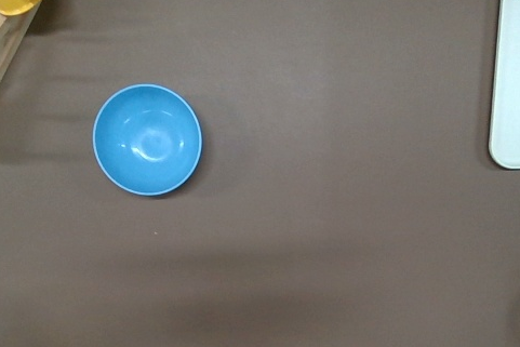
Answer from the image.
Could you tell me the width of the blue bowl?
A. 23.4 centimeters B. 41.2 centimeters C. 7.5 centimeters D. 13.3 centimeters
=> D
